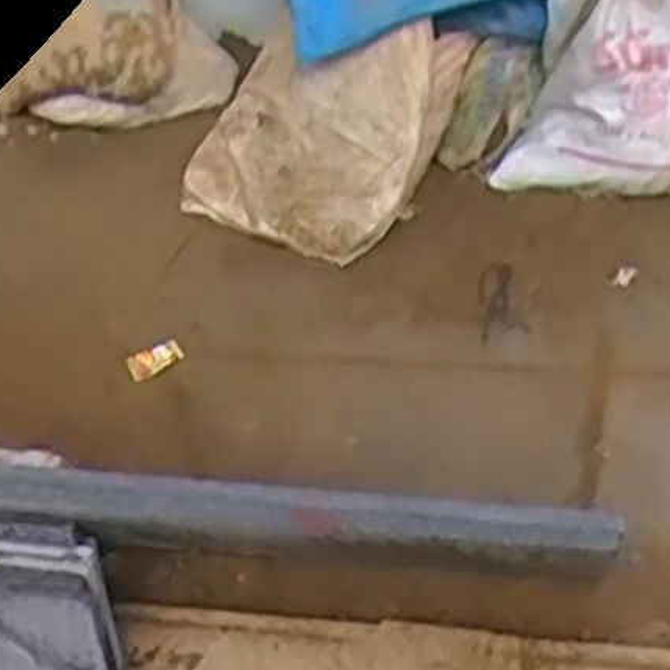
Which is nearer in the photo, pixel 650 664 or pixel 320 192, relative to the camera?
pixel 650 664

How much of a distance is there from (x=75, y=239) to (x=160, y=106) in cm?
34.3

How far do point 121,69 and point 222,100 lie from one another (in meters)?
0.22

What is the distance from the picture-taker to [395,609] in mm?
1492

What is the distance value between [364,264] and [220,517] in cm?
90.8

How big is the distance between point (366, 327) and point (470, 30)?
51.6 cm

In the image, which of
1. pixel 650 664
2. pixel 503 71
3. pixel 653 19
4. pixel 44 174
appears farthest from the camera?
pixel 44 174

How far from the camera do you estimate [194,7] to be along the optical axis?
8.134 feet

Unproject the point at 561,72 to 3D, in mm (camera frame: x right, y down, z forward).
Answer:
(371, -429, 1852)

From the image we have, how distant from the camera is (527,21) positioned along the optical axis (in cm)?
182.3

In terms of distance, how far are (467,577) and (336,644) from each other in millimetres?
196

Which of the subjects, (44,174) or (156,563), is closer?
(156,563)

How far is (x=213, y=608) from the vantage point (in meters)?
1.50

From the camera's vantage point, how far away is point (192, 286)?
1901 mm

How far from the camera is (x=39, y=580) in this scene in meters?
1.15

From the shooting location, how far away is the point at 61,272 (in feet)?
6.63

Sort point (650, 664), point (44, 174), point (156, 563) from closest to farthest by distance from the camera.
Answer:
1. point (650, 664)
2. point (156, 563)
3. point (44, 174)

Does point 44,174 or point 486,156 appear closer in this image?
point 486,156

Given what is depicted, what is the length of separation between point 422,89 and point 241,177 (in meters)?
0.36

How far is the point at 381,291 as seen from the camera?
184.8cm

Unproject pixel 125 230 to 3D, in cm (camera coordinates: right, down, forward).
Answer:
(-37.8, -18.9, 205.4)

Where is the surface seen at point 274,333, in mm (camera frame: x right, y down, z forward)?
(-105, -2, 1940)

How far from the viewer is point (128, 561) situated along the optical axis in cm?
153.8
